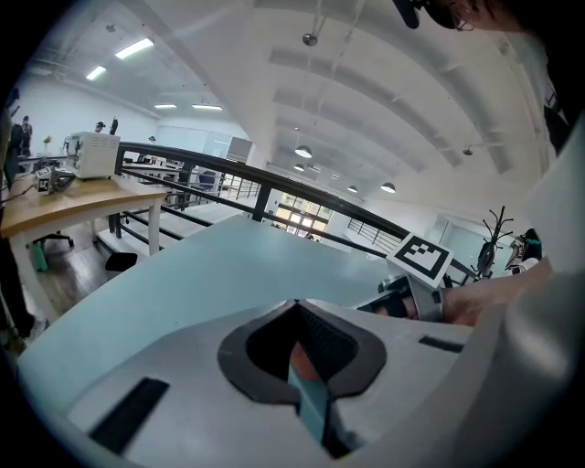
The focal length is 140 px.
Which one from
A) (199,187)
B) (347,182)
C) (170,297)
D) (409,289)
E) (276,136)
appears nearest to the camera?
(409,289)

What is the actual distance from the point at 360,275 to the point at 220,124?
5.905m

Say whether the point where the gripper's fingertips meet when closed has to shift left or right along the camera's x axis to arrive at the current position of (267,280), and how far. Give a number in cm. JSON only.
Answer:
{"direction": "left", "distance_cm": 6.6}

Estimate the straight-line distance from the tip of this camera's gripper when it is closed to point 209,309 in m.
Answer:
0.164

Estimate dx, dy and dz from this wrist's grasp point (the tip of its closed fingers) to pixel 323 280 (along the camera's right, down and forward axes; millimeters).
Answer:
(81, 88, 279)

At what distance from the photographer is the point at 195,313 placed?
15.8cm

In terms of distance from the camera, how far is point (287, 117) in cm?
387.5

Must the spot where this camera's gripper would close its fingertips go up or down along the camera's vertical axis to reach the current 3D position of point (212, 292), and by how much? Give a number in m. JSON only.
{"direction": "down", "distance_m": 0.052}

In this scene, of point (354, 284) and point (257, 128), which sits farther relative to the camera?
point (257, 128)

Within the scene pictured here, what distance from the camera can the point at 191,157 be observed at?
672 millimetres

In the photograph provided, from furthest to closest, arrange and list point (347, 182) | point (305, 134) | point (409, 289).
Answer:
point (347, 182)
point (305, 134)
point (409, 289)

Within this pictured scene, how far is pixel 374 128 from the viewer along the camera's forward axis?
3.073m

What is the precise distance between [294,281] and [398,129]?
4.687 meters

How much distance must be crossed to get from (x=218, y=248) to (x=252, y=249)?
0.103 metres

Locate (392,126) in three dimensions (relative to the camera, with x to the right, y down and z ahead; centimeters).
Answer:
(267.8, -284.7, 268.4)

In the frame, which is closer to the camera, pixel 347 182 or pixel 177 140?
pixel 177 140

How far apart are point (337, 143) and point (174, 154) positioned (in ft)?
17.297

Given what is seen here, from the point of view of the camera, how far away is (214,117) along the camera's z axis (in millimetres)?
3595

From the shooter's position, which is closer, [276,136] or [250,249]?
[250,249]

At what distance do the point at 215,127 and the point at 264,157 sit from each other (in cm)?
243.2

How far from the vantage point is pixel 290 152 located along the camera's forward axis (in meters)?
6.006

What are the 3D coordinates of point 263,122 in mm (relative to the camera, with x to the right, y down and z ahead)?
(-901, -3406, 3552)

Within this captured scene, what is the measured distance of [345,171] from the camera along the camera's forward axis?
19.499 ft

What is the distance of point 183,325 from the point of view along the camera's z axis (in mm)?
133

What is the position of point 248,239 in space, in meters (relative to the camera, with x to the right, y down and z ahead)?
(-0.156, 0.027, 0.469)

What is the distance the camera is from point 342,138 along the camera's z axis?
160.18 inches

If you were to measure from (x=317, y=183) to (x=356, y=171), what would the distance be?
220.6 cm
